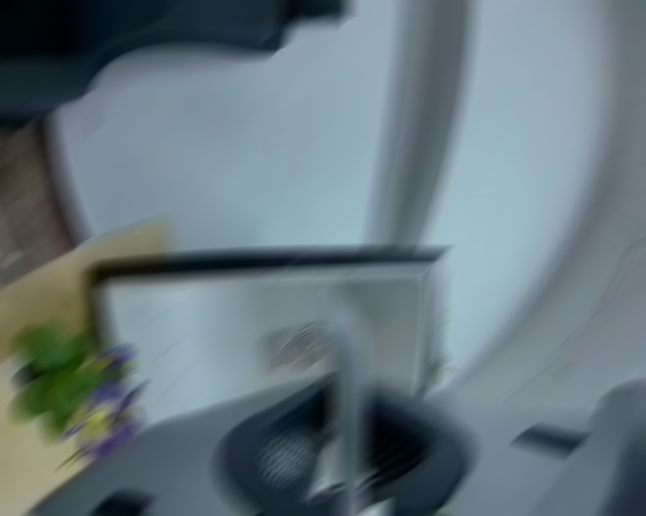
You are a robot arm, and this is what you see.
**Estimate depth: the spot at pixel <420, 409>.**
about 6.0 centimetres

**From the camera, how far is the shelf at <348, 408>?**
about 7.1 centimetres

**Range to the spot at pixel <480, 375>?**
about 170.9 centimetres

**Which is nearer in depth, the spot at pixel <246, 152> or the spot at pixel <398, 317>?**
the spot at pixel <398, 317>

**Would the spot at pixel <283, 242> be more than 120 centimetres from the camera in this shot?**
no

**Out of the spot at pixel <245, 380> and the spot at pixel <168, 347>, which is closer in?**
the spot at pixel <168, 347>

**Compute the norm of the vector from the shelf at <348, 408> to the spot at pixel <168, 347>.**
about 34.8 centimetres

